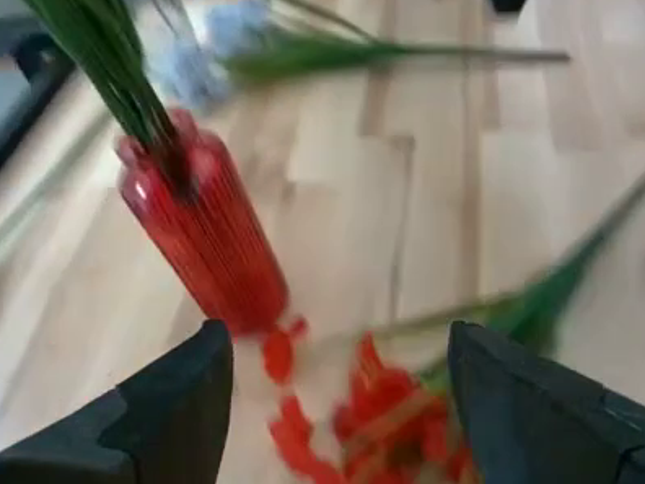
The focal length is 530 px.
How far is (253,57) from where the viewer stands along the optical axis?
0.448m

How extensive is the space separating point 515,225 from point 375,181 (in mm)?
94

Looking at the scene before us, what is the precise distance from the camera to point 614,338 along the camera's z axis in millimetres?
260

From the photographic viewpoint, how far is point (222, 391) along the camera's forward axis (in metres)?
0.092

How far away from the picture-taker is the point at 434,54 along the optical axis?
43.3 centimetres

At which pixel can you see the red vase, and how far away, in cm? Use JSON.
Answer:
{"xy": [202, 232], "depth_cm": 23.4}

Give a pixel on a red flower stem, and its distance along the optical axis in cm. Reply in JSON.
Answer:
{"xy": [368, 431], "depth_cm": 21.8}

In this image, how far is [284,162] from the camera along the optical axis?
388 millimetres

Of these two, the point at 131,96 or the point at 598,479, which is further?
the point at 131,96

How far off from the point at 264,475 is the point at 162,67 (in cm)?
38.5

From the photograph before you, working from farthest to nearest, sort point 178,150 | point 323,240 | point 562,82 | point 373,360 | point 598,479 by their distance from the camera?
1. point 562,82
2. point 323,240
3. point 373,360
4. point 178,150
5. point 598,479

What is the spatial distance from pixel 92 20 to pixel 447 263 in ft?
0.714

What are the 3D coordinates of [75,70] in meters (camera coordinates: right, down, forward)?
(-0.258, -0.179, 0.538)

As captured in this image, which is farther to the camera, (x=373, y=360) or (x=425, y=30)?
(x=425, y=30)

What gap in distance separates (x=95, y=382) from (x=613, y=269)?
11.56 inches

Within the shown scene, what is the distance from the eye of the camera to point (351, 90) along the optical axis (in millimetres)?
425

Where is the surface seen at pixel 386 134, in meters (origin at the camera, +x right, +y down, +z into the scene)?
(0.046, -0.077, 0.385)

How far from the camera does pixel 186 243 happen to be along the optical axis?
236 millimetres

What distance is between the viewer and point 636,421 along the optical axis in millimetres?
67
